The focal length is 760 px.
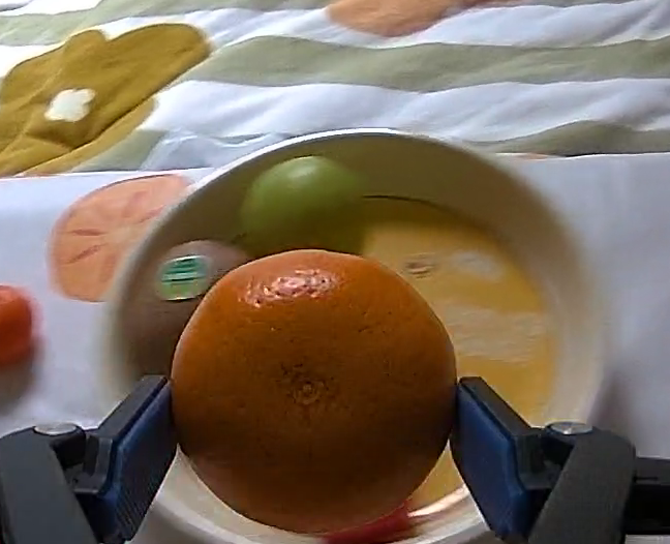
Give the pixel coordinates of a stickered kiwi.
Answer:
(184,289)

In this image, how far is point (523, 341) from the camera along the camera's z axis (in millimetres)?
301

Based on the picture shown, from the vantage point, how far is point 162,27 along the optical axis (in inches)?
31.28

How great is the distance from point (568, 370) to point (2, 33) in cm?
85.6

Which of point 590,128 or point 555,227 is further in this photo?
point 590,128

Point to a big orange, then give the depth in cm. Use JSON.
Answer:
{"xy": [313, 392], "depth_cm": 12.2}

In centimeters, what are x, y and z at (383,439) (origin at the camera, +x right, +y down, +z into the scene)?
(0.8, 2.7, 12.3)

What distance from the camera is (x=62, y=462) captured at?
99mm

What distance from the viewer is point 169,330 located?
292mm

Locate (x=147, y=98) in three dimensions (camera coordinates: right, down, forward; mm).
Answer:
(-185, -170, 732)

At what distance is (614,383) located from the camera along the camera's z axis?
291 mm

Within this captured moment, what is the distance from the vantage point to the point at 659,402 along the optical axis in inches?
11.09

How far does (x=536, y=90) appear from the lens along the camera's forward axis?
25.92 inches

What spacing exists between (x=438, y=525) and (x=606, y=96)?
0.49 m

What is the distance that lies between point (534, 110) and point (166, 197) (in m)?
0.38

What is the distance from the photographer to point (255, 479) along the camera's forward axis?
0.12 metres

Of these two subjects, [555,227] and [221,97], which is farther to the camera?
[221,97]

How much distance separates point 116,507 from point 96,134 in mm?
689

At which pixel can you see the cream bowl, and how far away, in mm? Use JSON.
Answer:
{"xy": [568, 307], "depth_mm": 296}

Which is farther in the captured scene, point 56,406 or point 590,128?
point 590,128
